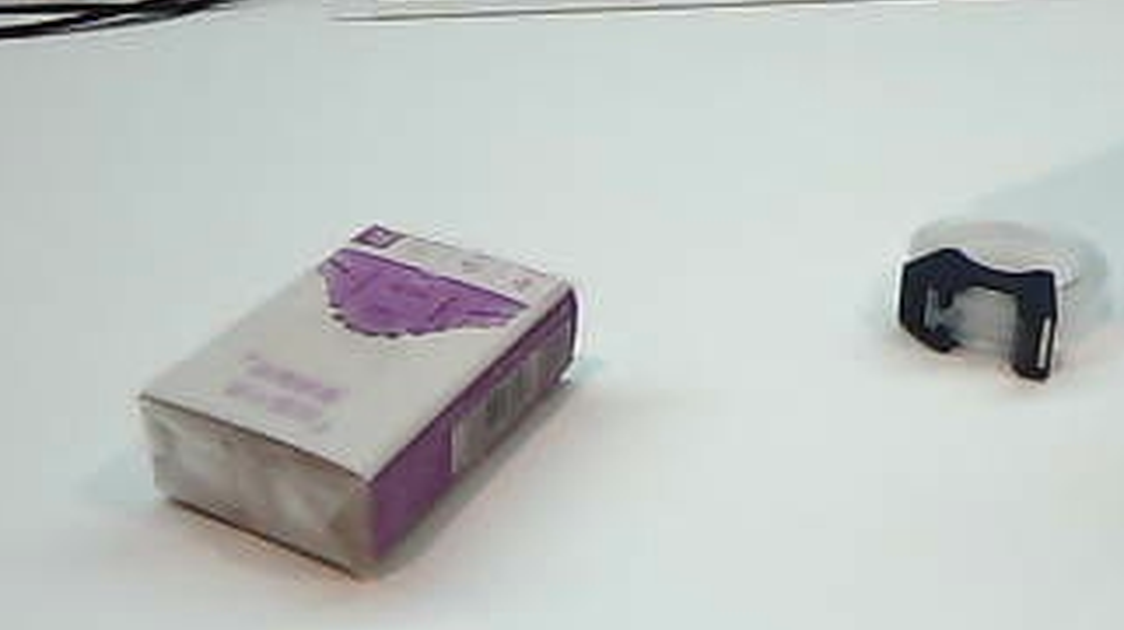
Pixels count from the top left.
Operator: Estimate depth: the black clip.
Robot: 37.6 cm
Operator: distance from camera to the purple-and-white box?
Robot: 30.2 cm
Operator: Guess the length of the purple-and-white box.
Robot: 7.9 cm
